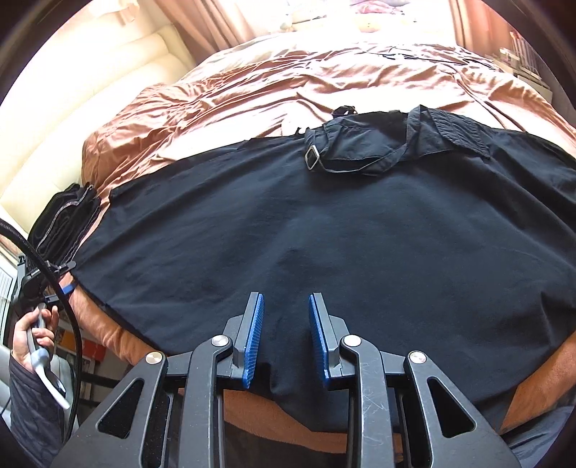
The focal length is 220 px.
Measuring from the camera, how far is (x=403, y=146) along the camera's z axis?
0.195m

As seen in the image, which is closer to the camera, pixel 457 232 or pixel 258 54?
pixel 457 232

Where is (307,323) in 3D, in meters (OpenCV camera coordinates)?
(0.013, 0.048, 0.138)

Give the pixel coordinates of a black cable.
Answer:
(53, 284)

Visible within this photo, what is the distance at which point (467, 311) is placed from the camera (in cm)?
10.1

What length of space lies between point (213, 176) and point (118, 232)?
21.7cm

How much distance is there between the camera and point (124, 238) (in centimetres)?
28.8

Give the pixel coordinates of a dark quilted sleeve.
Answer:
(30,406)

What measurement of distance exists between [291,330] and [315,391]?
0.043 meters

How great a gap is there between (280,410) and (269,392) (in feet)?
0.050

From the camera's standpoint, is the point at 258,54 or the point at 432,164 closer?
the point at 432,164

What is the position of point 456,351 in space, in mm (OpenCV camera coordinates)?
(95, 58, 91)

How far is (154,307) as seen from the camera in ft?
0.626

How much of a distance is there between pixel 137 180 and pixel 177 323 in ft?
1.231

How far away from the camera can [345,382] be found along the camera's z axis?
0.220 feet

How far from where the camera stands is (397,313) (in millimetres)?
122

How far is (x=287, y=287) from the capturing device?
15.8 cm

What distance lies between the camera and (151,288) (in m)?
0.209

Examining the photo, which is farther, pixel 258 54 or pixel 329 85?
pixel 258 54
